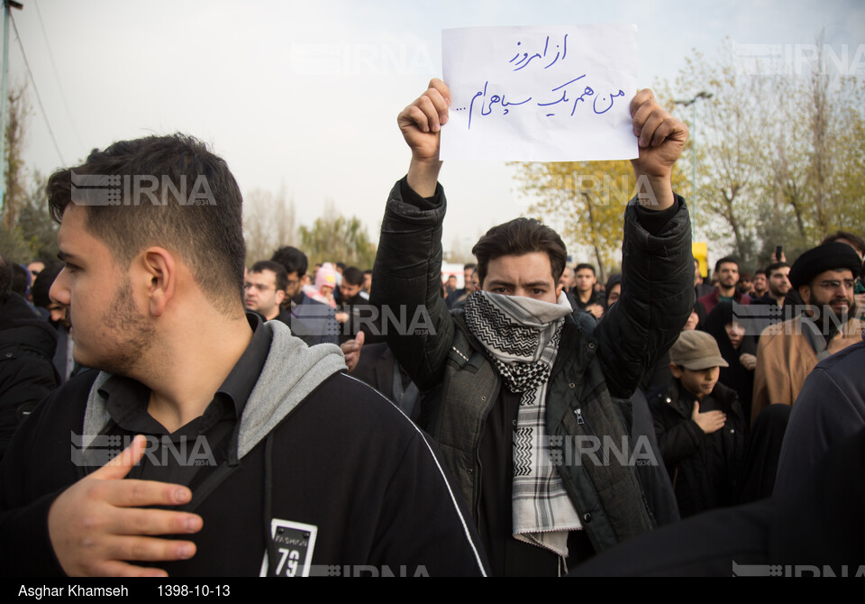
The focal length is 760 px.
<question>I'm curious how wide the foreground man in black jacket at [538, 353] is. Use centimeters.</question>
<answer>That'd be about 46.1 cm.</answer>
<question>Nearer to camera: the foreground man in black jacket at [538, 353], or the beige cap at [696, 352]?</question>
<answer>The foreground man in black jacket is nearer the lens.</answer>
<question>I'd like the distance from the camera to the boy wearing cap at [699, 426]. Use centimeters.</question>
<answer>I'd estimate 194.2 cm.</answer>
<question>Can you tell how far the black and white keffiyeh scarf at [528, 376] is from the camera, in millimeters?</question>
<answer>I'd estimate 1341 mm.</answer>
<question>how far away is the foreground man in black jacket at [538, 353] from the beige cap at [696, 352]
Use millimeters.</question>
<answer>I get 855 mm.</answer>
